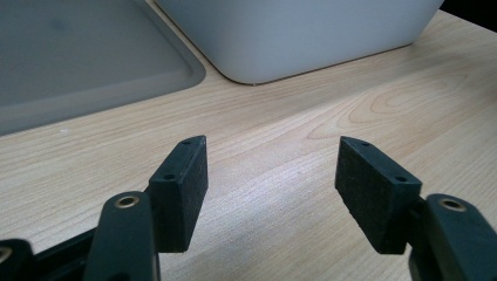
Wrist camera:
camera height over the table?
The camera is at 12.3 centimetres.
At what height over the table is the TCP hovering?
The drop is 3.9 centimetres.
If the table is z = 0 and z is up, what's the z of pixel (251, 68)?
Its height is 1.7 centimetres.
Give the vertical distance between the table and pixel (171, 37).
It's 0.0 centimetres up.
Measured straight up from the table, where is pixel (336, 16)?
Its height is 5.4 centimetres.
